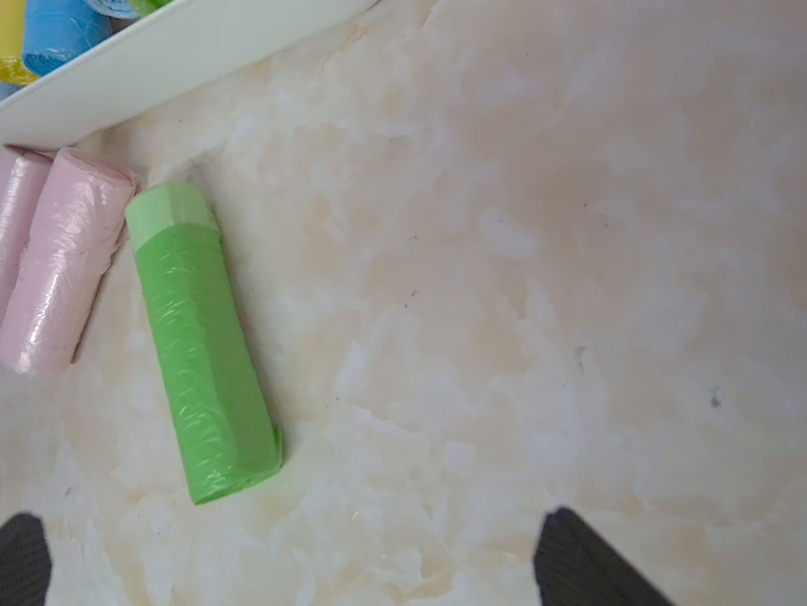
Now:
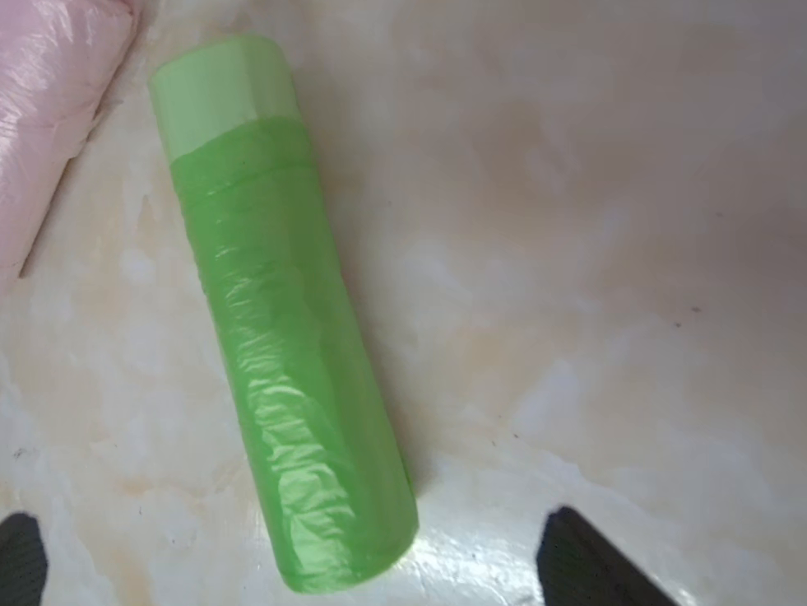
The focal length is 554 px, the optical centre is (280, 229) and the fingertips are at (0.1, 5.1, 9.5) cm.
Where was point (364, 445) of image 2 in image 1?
[232, 403]
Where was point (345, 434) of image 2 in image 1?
[219, 394]
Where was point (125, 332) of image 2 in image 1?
[130, 384]
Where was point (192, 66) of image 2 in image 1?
[142, 202]
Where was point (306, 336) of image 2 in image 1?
[196, 337]
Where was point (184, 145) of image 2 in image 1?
[138, 243]
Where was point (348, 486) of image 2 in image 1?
[219, 425]
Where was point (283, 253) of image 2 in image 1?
[186, 293]
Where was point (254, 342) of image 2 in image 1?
[170, 346]
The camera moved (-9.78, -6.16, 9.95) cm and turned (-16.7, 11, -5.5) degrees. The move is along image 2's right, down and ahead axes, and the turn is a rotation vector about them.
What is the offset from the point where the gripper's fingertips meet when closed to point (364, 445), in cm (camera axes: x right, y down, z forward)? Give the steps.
Match in image 1: (232, 403)
Lens distortion: small
Without the rotation = (232, 403) rotated by (16.7, -11, 5.5) degrees = (117, 229)
Shift in x = 117 − 364 = -247 px
Pixels from centre = 117 − 280 = -163 px
Depth = (focal length × move right − pixels from centre × move ahead) ÷ shift = (554 × (-9.78) − (-163) × 9.95) ÷ (-247) = (-5418.12 − (-1621.85)) ÷ (-247) = -3796.27 ÷ (-247) = 15.4 cm
Right of the camera ≈ 2.3 cm
Down from the camera ≈ 5.6 cm
From the fingertips = (right, down, depth) − fingertips = (2.3, 5.6, 15.4) − (0.1, 5.1, 9.5) = (2.2, 0.5, 5.9) cm
Between the fingers? no
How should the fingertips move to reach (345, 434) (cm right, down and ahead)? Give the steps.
Match in image 1: (219, 394)
Lens distortion: small
Without the rotation = (219, 394) rotated by (16.7, -11, 5.5) degrees = (104, 219)
Shift in x = 104 − 345 = -241 px
Pixels from centre = 104 − 280 = -176 px
Depth = (focal length × move right − pixels from centre × move ahead) ÷ shift = (554 × (-9.78) − (-176) × 9.95) ÷ (-241) = (-5418.12 − (-1751.2)) ÷ (-241) = -3666.92 ÷ (-241) = 15.2 cm
Right of the camera ≈ 1.8 cm
Down from the camera ≈ 5.2 cm
From the fingertips = (right, down, depth) − fingertips = (1.8, 5.2, 15.2) − (0.1, 5.1, 9.5) = (1.7, 0.1, 5.7) cm
Between the fingers? no
